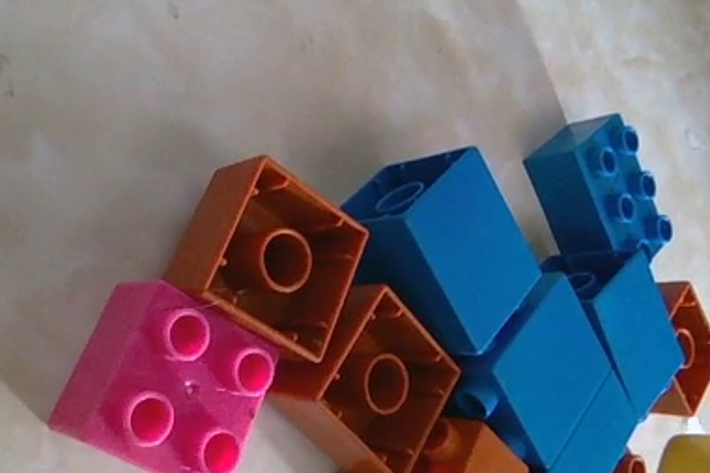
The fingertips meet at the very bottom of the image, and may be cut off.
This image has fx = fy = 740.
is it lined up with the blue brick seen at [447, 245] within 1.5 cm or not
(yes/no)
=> no
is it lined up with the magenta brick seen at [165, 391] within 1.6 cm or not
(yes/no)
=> no
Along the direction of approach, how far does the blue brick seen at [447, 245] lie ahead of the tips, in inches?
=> 2.9 in
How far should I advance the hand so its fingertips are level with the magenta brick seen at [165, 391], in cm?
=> 3.6 cm
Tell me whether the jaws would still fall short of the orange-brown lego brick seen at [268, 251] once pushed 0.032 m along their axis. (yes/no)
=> yes
